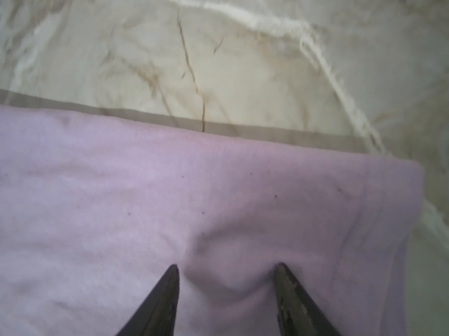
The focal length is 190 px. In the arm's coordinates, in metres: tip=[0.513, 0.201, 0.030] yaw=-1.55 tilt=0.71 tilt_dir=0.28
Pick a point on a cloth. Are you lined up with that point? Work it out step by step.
Cloth: at (96, 200)
Where the gripper would land if lowered vertically: (229, 268)
Offset right in the picture ≈ -0.085 m
Offset up in the picture ≈ 0.036 m
Picture right, in the arm's axes = (cos(yaw), sin(yaw)) = (cos(-1.55), sin(-1.55)) = (0.021, -1.000)
Picture up, in the arm's axes = (-sin(yaw), cos(yaw)) = (1.000, 0.021)
Move = offset right × picture right + offset up × picture up = -0.085 × (0.021, -1.000) + 0.036 × (1.000, 0.021) = (0.034, 0.086) m
Target = tip + move = (0.513, 0.201) + (0.034, 0.086) = (0.547, 0.287) m
Length of the move = √(0.034² + 0.086²) = 0.092 m
Lined up (within 0.02 m)? 0.092 ≥ 0.02, so no
